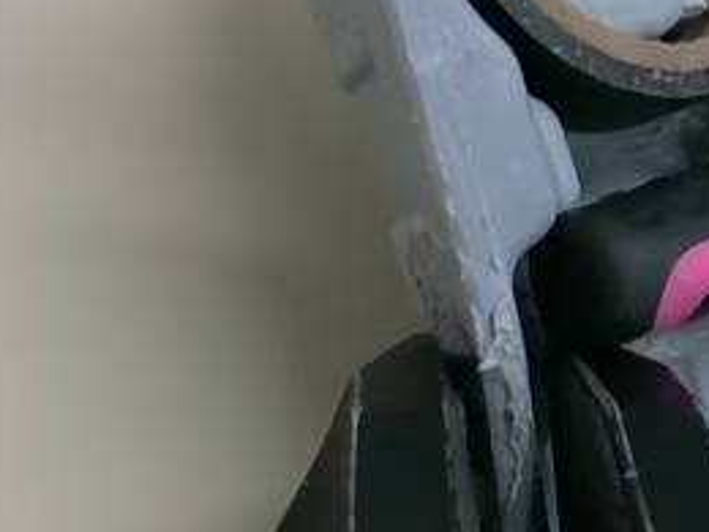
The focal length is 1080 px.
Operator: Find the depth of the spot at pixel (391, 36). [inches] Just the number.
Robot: 3.4
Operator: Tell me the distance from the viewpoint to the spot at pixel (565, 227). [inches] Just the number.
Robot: 3.4
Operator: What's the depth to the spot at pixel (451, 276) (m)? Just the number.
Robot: 0.083
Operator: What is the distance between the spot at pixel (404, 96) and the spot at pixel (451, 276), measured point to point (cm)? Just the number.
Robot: 1.5
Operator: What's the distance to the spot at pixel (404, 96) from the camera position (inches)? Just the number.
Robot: 3.3
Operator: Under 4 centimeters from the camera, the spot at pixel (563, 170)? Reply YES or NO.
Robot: NO
